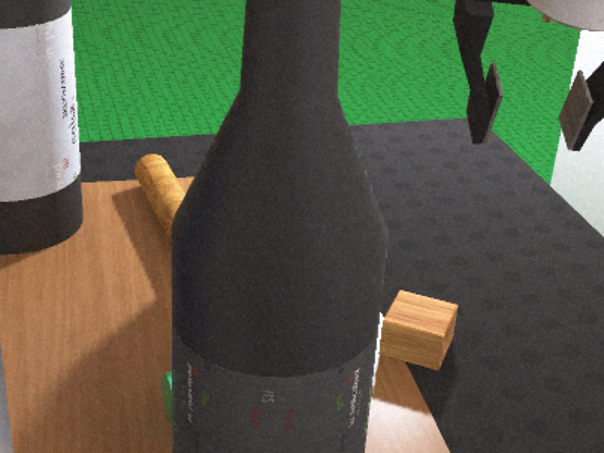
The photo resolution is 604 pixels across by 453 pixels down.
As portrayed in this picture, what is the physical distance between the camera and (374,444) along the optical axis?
519mm

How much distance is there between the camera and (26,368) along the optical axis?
563 millimetres

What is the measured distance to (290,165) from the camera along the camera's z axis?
307 millimetres

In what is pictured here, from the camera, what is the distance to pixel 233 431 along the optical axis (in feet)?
1.131

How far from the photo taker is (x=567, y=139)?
47.5 centimetres

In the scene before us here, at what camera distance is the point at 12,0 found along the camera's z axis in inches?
22.85
